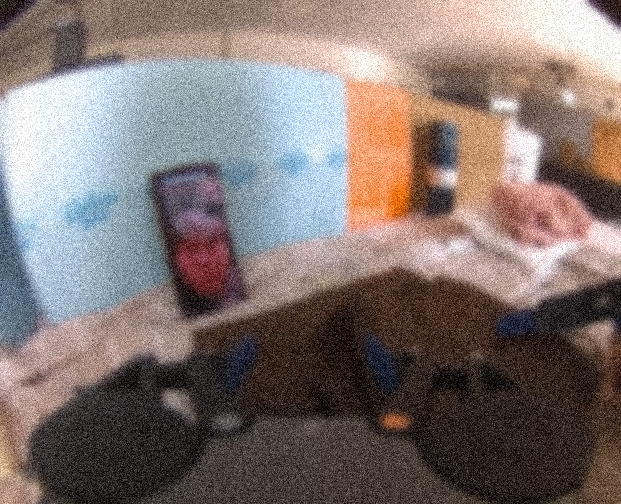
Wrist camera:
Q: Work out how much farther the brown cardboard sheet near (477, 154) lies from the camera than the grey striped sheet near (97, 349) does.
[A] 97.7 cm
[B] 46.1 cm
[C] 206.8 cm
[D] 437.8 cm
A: B
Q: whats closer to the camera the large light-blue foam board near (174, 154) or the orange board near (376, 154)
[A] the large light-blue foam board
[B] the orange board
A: A
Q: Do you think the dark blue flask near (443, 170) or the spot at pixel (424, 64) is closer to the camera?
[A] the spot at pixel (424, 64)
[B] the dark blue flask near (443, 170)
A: B
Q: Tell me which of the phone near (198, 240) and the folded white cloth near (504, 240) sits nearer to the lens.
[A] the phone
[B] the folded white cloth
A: A
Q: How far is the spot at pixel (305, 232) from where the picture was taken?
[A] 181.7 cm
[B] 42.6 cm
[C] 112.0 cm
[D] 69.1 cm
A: B
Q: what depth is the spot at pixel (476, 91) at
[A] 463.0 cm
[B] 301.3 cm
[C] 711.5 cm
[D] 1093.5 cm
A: A
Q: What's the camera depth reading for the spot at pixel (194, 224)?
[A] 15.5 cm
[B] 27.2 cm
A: B
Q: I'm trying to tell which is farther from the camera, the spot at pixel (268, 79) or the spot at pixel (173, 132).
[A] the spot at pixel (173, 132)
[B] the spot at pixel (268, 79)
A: B
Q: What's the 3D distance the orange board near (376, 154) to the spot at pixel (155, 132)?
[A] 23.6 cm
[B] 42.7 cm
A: B
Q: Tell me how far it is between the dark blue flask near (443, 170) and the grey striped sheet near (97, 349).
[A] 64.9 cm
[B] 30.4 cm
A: A
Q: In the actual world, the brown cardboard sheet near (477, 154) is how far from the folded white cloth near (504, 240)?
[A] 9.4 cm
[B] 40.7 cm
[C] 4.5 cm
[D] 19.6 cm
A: B
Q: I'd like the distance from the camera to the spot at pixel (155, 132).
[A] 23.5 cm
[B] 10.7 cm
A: A
